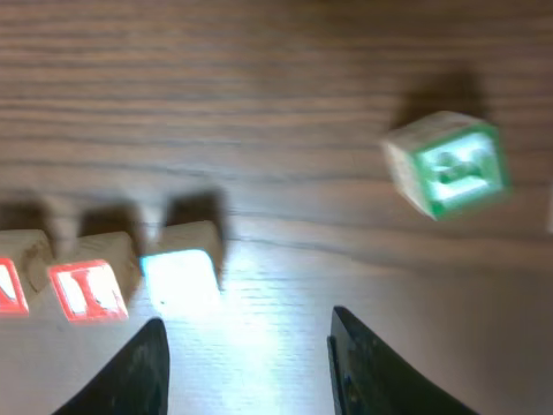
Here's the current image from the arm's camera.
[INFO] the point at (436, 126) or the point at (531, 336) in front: the point at (436, 126)
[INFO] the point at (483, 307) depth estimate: 8 in
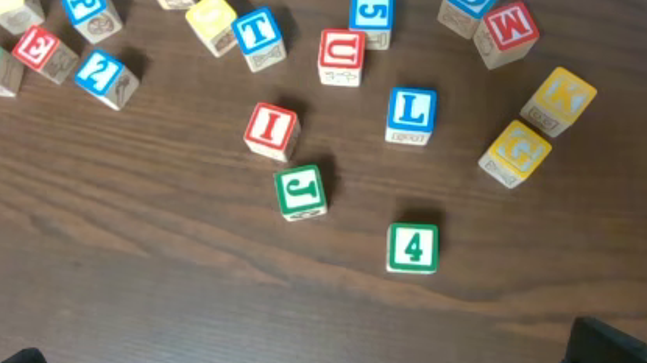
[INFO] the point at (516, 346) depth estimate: 13 in
